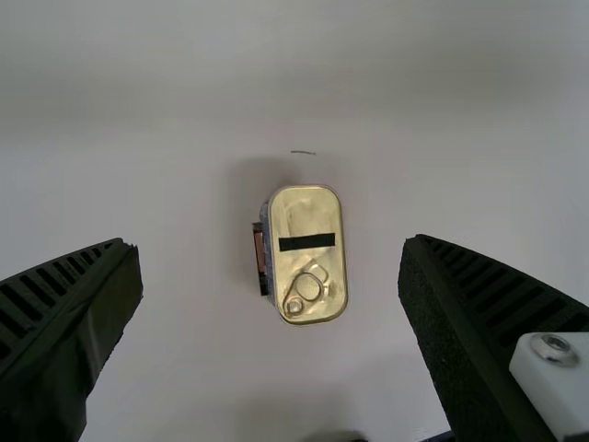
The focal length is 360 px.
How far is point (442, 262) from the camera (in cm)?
10.0
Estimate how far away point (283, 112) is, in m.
0.310
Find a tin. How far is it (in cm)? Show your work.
Location: (307, 267)
Opposite edges: (294, 185), (305, 324)
Span in pixels = √((305 − 294)² + (324 − 185)²) = 139 px
True span ≈ 10.1 cm
Distance from the camera = focal length × true span ÷ span in pixels = 360 × 10.1 ÷ 139 = 26.2 cm
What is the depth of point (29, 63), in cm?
25.6
